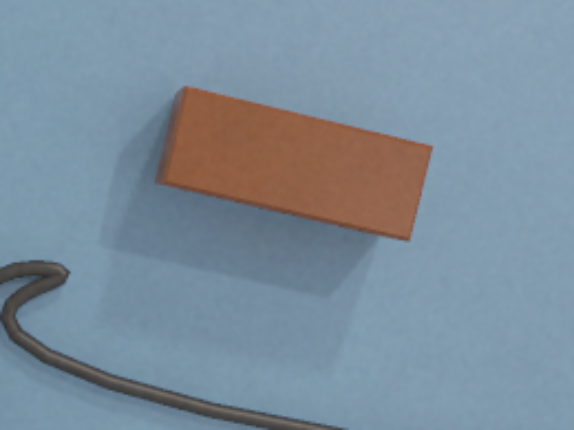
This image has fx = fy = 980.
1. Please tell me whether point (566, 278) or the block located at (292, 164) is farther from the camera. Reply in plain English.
It's point (566, 278).
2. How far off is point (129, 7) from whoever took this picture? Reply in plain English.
Close to 271 mm.
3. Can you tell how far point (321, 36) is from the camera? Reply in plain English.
It's 282 mm away.
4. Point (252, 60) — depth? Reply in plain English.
I'd say 279 mm.
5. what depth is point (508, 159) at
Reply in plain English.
It's 295 mm away.
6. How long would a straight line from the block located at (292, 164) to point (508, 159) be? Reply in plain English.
Estimated: 74 mm.
